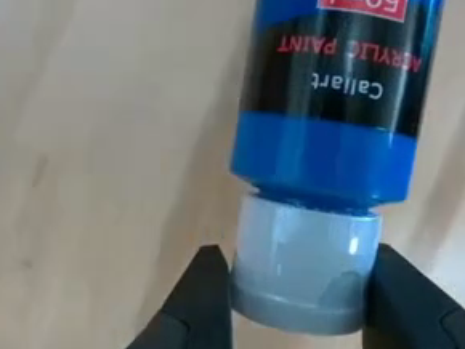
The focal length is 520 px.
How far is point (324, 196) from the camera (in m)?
0.087
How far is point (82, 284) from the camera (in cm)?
14.7
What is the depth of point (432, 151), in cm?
18.6
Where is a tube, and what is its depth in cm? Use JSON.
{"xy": [342, 37], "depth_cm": 8.4}
